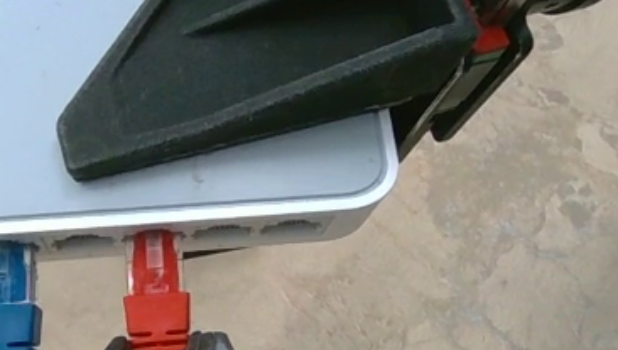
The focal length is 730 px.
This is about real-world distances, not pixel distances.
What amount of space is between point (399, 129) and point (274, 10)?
0.04 meters

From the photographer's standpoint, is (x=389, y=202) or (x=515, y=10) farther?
(x=389, y=202)

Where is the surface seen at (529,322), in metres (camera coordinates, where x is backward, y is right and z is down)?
(-0.345, 0.100, 0.068)

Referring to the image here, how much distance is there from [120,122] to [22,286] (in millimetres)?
37

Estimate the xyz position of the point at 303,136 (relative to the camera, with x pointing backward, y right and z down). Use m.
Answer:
(-0.148, -0.002, -0.008)

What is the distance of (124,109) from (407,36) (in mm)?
59

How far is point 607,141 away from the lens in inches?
17.56

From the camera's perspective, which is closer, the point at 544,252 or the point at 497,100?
the point at 544,252

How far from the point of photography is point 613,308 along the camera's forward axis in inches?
13.61

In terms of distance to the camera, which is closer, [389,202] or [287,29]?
[287,29]

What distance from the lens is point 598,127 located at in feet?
1.50

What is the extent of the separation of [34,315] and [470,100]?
108 mm

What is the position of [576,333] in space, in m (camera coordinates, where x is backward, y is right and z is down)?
(-0.336, 0.118, 0.071)

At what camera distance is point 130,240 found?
0.464 ft

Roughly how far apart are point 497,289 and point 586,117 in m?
0.16

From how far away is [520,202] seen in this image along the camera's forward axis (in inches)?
16.28

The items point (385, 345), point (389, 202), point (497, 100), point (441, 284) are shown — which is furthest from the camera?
point (497, 100)

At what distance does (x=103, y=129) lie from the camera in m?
0.14

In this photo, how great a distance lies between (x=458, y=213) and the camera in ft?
1.35

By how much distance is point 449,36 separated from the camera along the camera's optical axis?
0.14 metres

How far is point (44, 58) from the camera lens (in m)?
0.15

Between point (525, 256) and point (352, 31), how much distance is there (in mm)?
259

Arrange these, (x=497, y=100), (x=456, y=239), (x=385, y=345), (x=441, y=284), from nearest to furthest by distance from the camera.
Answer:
(x=385, y=345) → (x=441, y=284) → (x=456, y=239) → (x=497, y=100)
